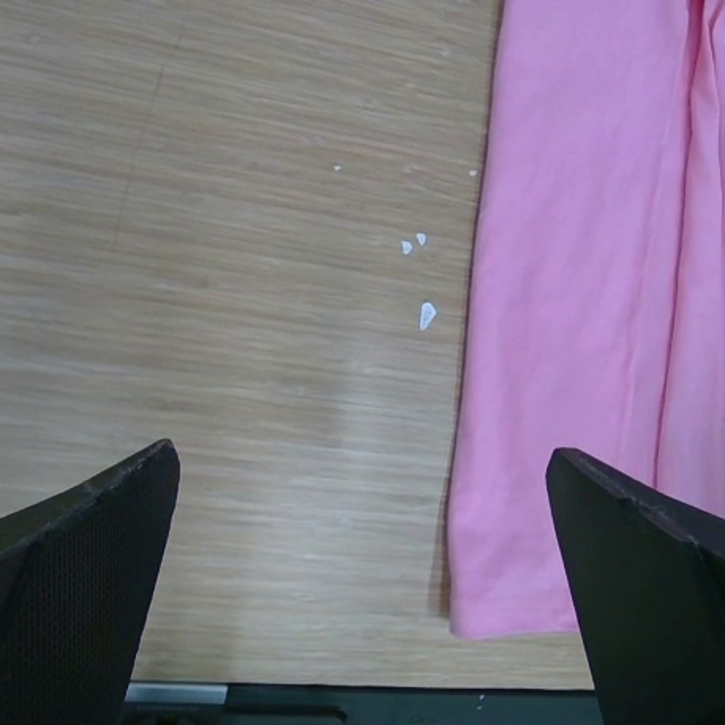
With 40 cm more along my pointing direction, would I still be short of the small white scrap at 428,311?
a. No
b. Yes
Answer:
a. No
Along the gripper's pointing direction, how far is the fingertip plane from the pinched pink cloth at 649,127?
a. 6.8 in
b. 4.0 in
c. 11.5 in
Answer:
c. 11.5 in
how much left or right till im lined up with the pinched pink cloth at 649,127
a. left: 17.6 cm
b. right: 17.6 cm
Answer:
b. right: 17.6 cm
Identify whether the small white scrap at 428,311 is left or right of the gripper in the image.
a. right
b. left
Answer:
a. right
